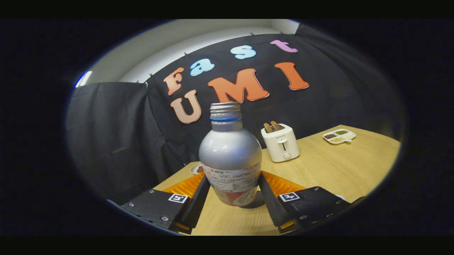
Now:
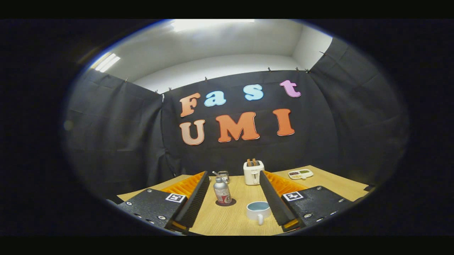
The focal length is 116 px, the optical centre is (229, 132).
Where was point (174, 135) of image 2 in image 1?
[169, 118]
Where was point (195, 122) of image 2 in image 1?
[185, 96]
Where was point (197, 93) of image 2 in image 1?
[179, 67]
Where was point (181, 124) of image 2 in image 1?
[172, 103]
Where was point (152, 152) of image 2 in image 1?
[150, 143]
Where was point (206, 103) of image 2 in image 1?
[192, 73]
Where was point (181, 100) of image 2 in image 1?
[165, 80]
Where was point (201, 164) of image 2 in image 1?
hidden
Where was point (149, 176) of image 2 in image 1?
[158, 171]
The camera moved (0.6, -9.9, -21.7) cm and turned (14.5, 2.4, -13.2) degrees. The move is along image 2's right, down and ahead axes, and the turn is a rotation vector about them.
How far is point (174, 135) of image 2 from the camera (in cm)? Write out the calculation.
Same point in image 1: (169, 118)
Lens distortion: too large to triangulate
Depth: about 138.2 cm
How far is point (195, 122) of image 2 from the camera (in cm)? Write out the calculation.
Same point in image 1: (185, 96)
Lens distortion: too large to triangulate
Depth: about 126.9 cm
